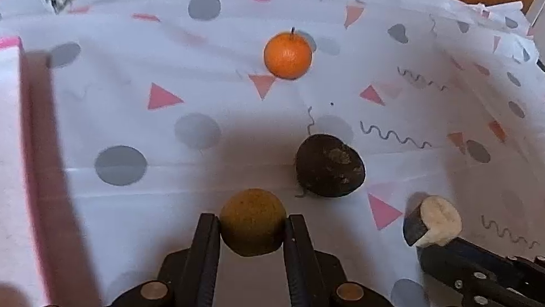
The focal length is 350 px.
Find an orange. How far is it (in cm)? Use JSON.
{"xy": [288, 55], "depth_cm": 27.1}
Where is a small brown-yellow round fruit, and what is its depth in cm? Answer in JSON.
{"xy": [253, 222], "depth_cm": 11.6}
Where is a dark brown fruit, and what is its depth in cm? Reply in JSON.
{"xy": [329, 165], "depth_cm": 20.4}
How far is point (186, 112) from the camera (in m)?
0.235
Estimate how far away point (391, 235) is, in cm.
20.1
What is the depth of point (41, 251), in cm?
12.3
